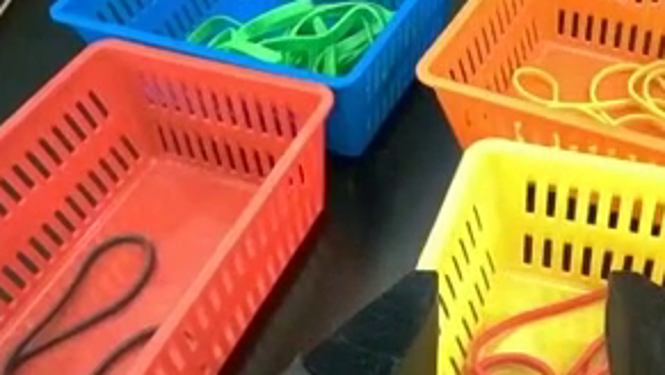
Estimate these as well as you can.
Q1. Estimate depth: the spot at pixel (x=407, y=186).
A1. 311mm

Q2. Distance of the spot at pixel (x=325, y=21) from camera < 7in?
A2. No

